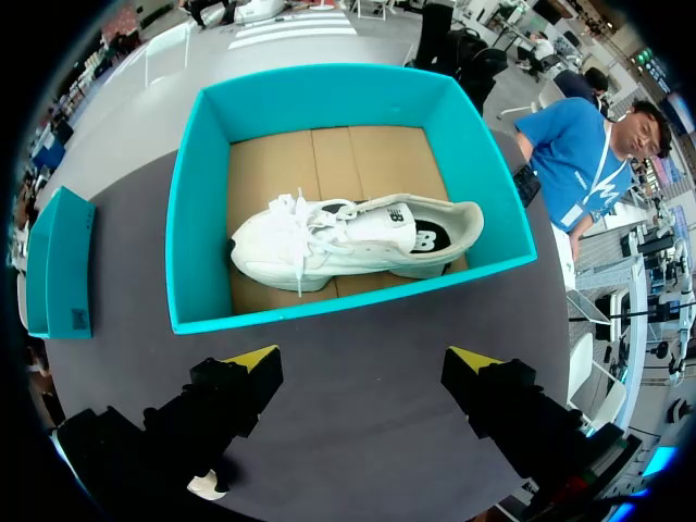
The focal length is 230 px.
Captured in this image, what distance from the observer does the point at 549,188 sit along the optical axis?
0.58m

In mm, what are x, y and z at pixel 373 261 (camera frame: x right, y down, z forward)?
(9, -6, 217)

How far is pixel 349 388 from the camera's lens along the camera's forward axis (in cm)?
28.3

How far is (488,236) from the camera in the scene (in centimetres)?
28.3

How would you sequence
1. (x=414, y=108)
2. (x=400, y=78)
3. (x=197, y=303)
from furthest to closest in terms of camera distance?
(x=414, y=108), (x=400, y=78), (x=197, y=303)

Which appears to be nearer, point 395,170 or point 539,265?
point 395,170

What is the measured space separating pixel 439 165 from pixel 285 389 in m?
0.43

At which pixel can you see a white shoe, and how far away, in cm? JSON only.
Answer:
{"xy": [348, 238], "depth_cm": 22.2}

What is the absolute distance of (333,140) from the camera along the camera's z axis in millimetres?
334

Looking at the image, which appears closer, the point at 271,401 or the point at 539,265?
the point at 271,401

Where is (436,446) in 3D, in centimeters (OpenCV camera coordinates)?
(12.2, 30.2, 28.4)

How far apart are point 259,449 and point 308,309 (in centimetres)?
28.7

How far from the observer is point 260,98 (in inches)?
9.09

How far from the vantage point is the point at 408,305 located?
31.6cm

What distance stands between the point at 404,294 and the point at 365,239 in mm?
74

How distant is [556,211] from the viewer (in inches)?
23.69

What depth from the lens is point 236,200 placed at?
29.1cm

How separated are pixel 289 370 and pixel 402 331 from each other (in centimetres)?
16.5
